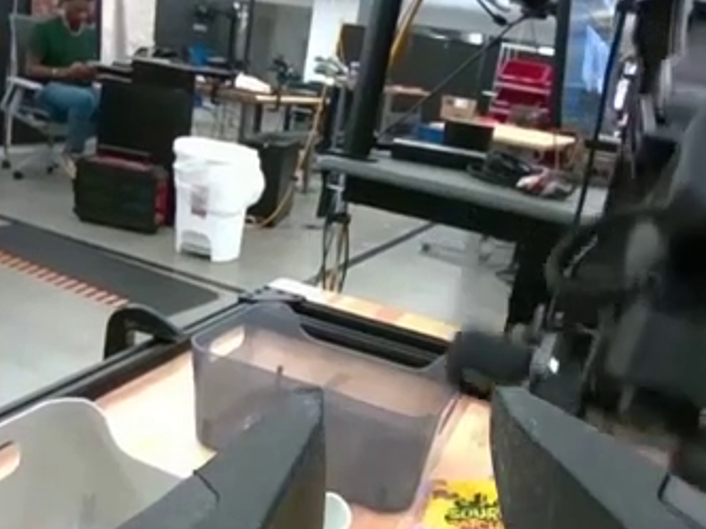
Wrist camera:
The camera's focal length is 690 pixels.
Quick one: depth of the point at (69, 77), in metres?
4.829 metres.
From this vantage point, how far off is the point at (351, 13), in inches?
203.7 inches.
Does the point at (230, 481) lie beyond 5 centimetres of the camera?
Yes.
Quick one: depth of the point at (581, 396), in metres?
0.334 metres.
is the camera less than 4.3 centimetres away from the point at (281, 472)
No.
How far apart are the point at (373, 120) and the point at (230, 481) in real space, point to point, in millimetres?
1099 millimetres.
